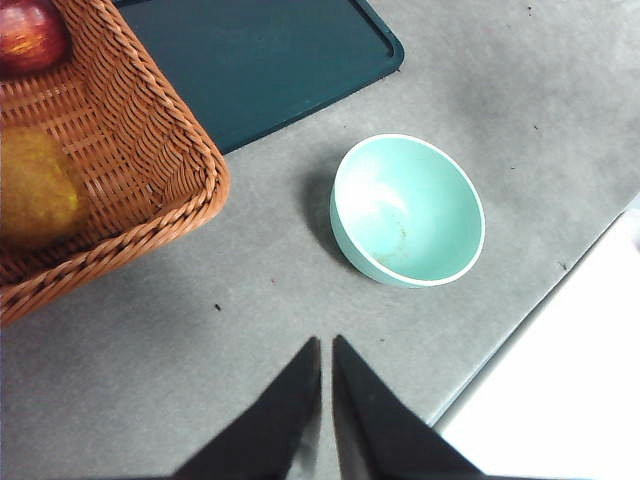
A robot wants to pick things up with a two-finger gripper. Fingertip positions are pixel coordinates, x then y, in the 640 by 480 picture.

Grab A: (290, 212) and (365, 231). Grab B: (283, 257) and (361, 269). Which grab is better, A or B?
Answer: A

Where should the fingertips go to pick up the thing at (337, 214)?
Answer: [[405, 246], [419, 322]]

